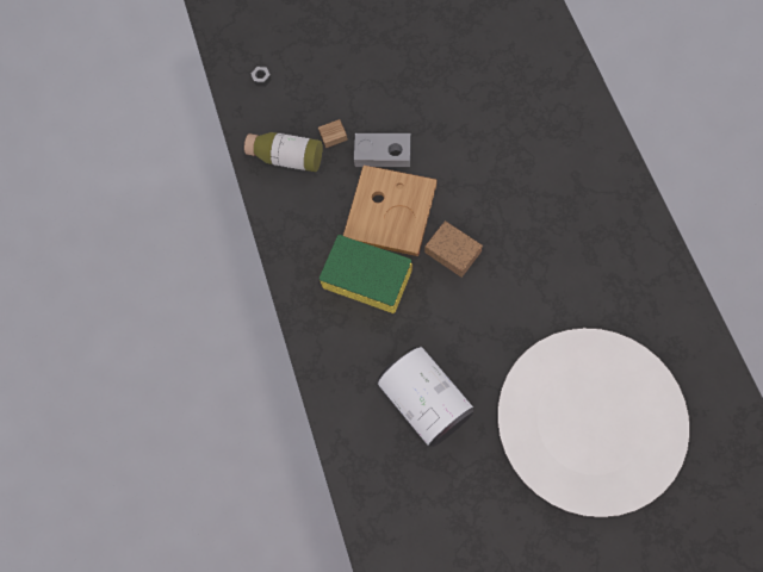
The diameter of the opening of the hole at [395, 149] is 2.2 centimeters.
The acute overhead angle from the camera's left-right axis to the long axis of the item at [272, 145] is 13 deg.
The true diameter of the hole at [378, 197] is 1.9 centimeters.
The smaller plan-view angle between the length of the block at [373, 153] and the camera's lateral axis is 2 deg.
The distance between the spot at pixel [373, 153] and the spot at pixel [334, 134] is 7.0 centimeters.
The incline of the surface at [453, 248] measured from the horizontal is 0 deg.
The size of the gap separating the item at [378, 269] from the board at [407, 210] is 0.7 centimeters.
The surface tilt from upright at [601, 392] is 90 deg.
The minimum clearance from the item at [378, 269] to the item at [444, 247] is 3.0 centimeters.
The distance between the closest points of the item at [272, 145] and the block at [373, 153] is 4.8 centimeters.
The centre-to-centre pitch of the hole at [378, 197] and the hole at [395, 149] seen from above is 7.4 centimeters.
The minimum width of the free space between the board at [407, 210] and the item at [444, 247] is 0.8 centimeters.
